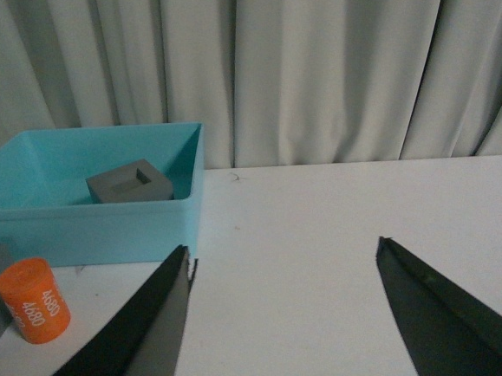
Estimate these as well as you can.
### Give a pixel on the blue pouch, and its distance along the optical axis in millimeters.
I'd need a view that shows the blue pouch, and this one doesn't.

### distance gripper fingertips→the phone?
I don't see any phone in this image.

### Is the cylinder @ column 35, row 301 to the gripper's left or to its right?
left

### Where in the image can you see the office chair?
I can't answer that: there isn't an office chair in the photo.

